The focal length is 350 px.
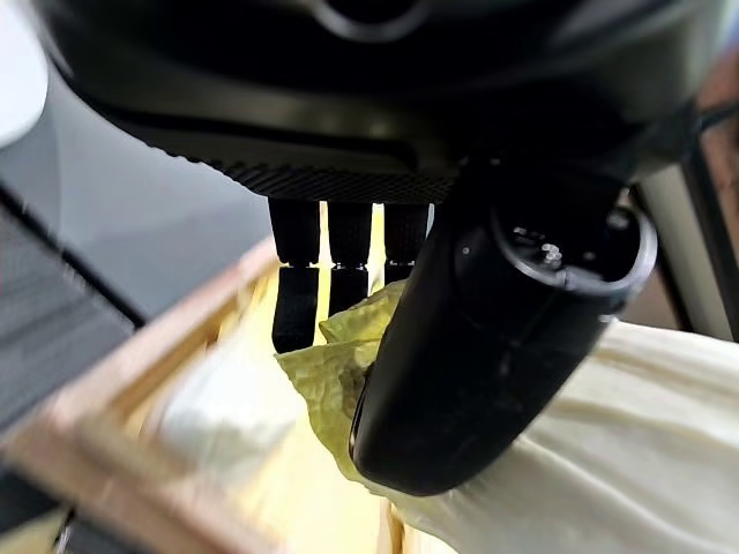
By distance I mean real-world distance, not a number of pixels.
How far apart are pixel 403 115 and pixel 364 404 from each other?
66mm

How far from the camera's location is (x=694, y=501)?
0.07 m

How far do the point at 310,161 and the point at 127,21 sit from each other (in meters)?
0.03

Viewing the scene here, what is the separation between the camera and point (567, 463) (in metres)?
0.08

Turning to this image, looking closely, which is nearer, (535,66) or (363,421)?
(535,66)

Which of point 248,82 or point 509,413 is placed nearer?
point 248,82

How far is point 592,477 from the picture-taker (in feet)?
0.27

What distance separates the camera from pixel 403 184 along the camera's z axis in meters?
0.08

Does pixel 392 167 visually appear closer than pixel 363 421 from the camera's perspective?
Yes

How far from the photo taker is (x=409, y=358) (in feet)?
0.22

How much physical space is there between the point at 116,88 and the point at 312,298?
9.5cm

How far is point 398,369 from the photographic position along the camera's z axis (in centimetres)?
7.1

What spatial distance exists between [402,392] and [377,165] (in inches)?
1.78

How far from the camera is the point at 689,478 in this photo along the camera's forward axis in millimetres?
76

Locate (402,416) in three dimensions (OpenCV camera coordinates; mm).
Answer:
(3, 26, 75)

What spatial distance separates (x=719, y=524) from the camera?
0.07 m

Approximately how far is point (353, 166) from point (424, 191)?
0.073ft

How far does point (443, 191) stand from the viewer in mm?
83

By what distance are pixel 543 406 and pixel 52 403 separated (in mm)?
183

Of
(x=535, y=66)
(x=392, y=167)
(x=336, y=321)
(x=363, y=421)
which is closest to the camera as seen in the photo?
(x=535, y=66)

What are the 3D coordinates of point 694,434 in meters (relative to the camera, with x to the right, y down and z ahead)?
(0.071, 0.033, 0.082)

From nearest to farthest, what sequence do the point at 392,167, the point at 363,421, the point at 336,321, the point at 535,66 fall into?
the point at 535,66, the point at 392,167, the point at 363,421, the point at 336,321

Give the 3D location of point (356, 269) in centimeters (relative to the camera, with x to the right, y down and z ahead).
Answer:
(-1.3, -1.0, 14.8)
